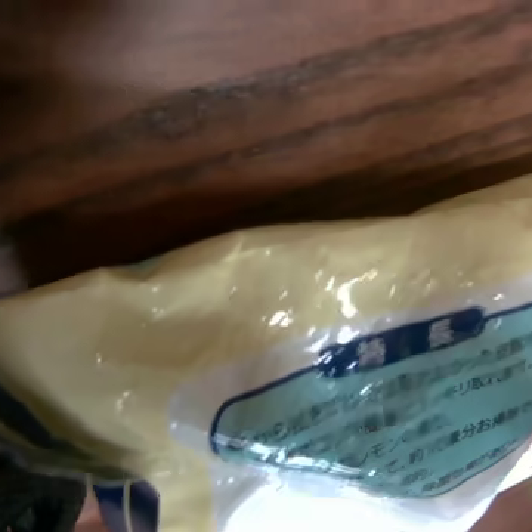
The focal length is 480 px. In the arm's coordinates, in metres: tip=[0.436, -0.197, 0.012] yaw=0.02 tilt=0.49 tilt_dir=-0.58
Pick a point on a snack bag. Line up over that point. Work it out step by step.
Snack bag: pixel (314, 371)
Where the gripper would land: (308, 436)
Error right in the image ≈ -0.002 m
Error up in the image ≈ 0.032 m
Image right, in the arm's axes = (cos(yaw), sin(yaw)) = (cos(0.02), sin(0.02)) = (1.000, 0.020)
Image up, in the arm's axes = (-sin(yaw), cos(yaw)) = (-0.020, 1.000)
Move = error right * image right + error up * image up = -0.002 * (1.000, 0.020) + 0.032 * (-0.020, 1.000) = (-0.003, 0.032) m
Target = tip + move = (0.436, -0.197) + (-0.003, 0.032) = (0.433, -0.165) m
Length of the move = sqrt((-0.003)^2 + 0.032^2) = 0.032 m
Already lined up (within 0.02 m)? 0.032 >= 0.02, so no
